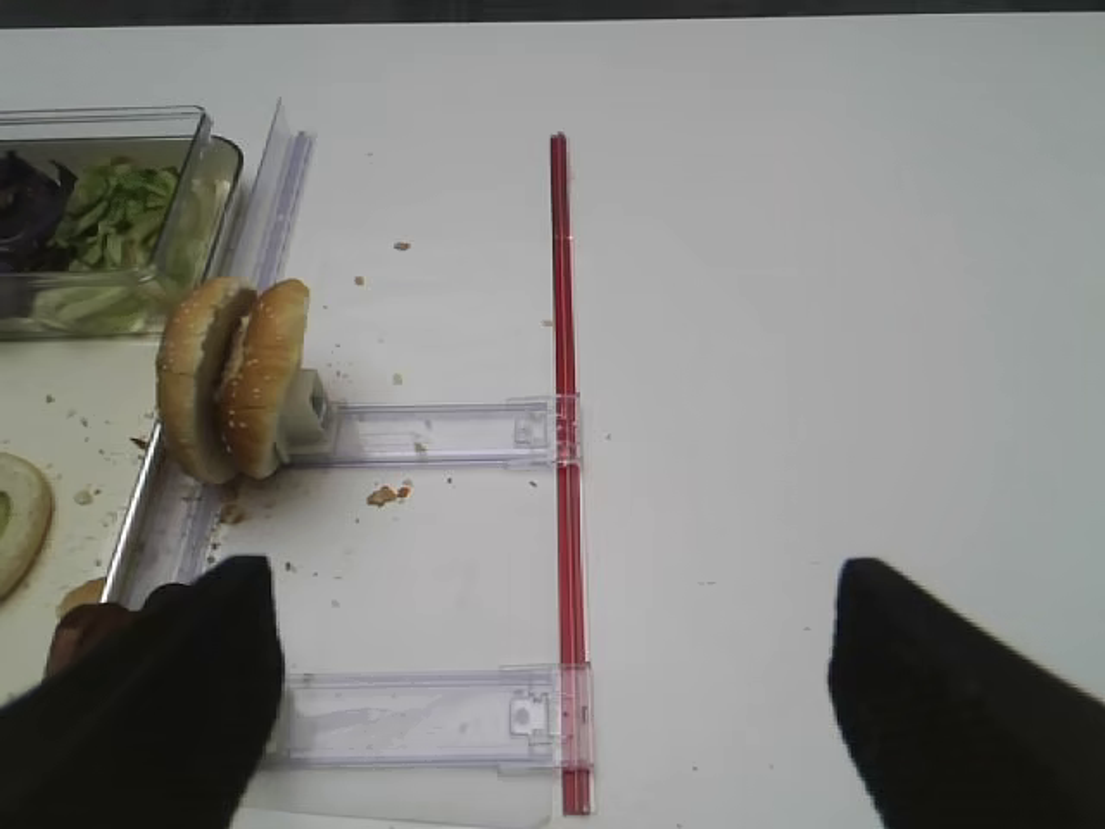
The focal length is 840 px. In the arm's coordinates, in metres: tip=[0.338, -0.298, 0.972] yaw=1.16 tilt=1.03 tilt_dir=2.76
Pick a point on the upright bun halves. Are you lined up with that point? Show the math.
Upright bun halves: pixel (230, 377)
Where the gripper would land, going straight down: below the picture
Error right in the picture ≈ -0.135 m
Error up in the picture ≈ 0.162 m
Picture right, in the arm's axes = (cos(yaw), sin(yaw)) = (cos(1.16), sin(1.16)) = (0.399, 0.917)
Picture up, in the arm's axes = (-sin(yaw), cos(yaw)) = (-0.917, 0.399)
Move = error right × picture right + error up × picture up = -0.135 × (0.399, 0.917) + 0.162 × (-0.917, 0.399) = (-0.202, -0.059) m
Target = tip + move = (0.338, -0.298) + (-0.202, -0.059) = (0.136, -0.357) m
Distance to move = √((-0.202)² + (-0.059)²) = 0.210 m
Lined up (within 0.02 m)? 0.210 ≥ 0.02, so no
